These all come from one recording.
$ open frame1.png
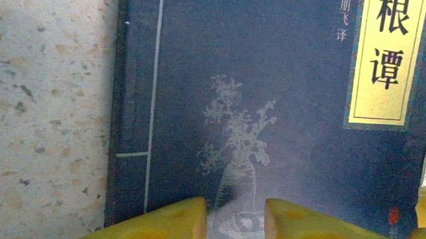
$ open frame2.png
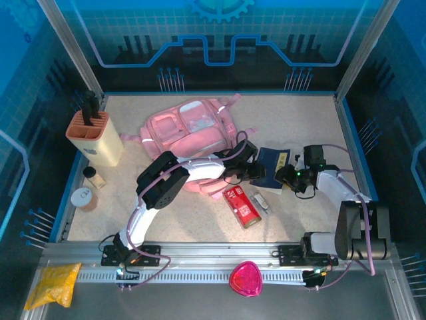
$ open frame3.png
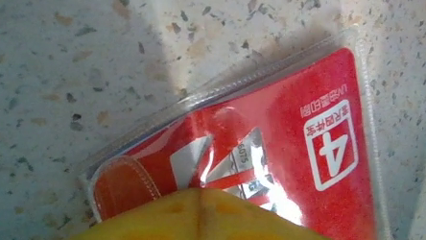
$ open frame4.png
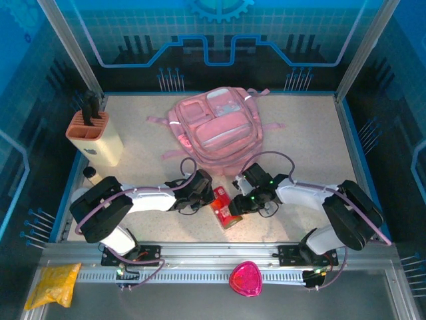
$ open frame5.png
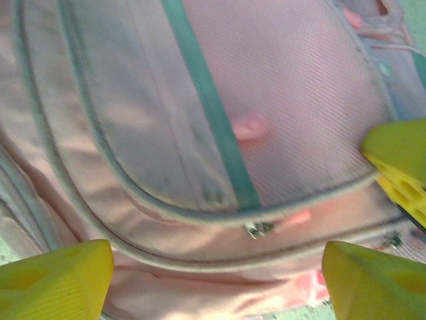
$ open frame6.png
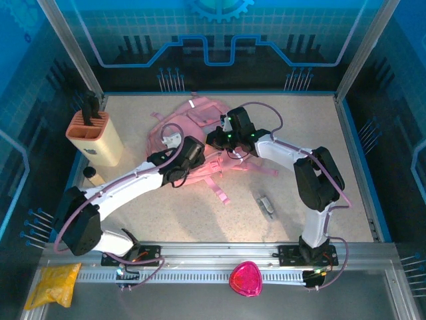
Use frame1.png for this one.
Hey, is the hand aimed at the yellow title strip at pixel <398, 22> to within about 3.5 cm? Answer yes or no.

no

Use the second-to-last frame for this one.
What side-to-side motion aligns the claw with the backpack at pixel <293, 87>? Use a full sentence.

The left/right displacement of the backpack at pixel <293, 87> relative to the tool tip is 3.9 cm to the right.

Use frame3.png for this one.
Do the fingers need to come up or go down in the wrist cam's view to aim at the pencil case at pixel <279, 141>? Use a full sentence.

To point right at the pencil case at pixel <279, 141>, the image-frame shift for the gripper is up.

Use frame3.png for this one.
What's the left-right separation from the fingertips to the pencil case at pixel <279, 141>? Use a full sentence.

The lateral offset of the pencil case at pixel <279, 141> from the gripper fingertips is 2.1 cm to the right.

